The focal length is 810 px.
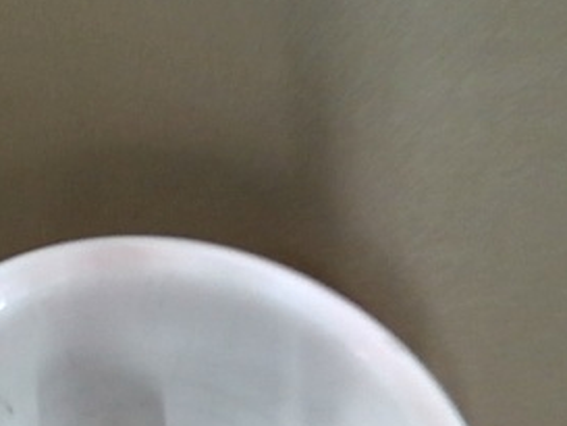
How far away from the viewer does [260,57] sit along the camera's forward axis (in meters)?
0.208

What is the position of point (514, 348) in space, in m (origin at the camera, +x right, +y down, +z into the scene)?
(0.060, 0.036, 0.215)

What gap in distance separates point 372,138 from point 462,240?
0.035 metres

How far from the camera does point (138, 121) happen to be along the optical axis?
210 millimetres

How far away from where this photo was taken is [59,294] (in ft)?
0.682

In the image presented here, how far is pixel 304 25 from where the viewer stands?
207mm

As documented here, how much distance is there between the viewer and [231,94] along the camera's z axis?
209 millimetres

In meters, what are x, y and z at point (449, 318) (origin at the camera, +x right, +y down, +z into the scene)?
(0.043, 0.028, 0.215)

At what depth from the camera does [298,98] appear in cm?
20.9

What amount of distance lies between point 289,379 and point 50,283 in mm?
67

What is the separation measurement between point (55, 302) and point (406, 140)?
101 mm

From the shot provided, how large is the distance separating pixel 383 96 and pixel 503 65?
0.031m

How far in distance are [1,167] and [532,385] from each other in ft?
0.502

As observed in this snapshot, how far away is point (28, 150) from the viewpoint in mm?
211

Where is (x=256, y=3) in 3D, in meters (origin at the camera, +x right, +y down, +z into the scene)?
(-0.007, -0.053, 0.206)

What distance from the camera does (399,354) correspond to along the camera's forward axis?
198mm

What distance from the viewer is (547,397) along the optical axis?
0.711ft

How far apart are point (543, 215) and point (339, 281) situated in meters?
0.054
